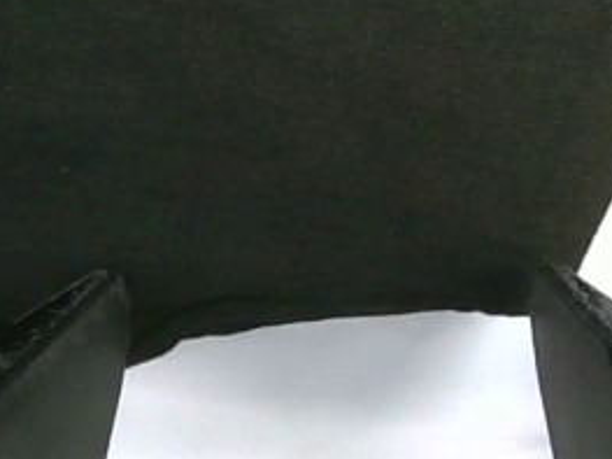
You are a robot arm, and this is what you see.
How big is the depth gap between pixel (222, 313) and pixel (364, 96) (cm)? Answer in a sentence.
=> Pixel (222, 313) sits 2.5 cm further back.
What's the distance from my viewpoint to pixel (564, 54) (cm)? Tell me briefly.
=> Roughly 13.8 cm from the viewpoint.
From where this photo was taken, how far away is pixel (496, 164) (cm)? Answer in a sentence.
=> I'd estimate 15.0 cm.
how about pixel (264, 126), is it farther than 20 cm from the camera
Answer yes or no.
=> No.
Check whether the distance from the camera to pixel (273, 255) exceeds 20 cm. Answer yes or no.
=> No.
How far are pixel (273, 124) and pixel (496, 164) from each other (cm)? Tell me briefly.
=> Roughly 3.8 cm in a straight line.
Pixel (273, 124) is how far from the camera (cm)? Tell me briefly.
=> Estimated at 14.3 cm.
